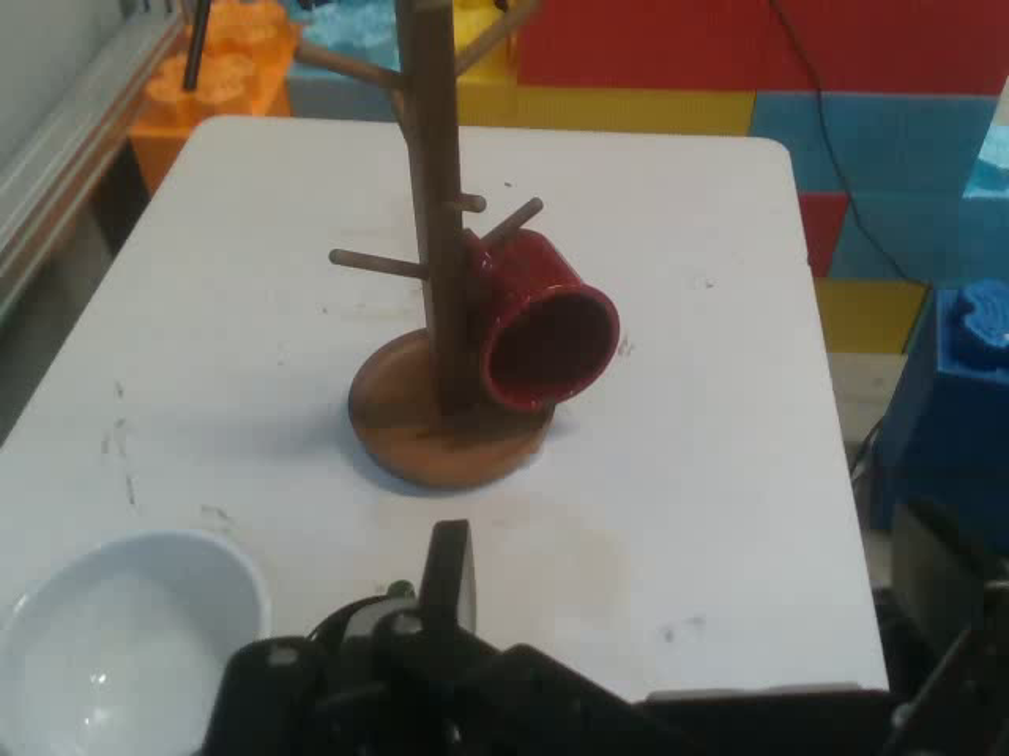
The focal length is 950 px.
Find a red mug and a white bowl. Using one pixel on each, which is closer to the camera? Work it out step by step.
Red mug: pixel (547, 329), depth ≈ 66.4 cm
White bowl: pixel (117, 649), depth ≈ 55.1 cm
Comparison: 55.1 < 66.4
Closer to the camera: white bowl
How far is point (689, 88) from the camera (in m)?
1.193
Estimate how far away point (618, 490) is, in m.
0.649
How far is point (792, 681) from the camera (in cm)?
55.7
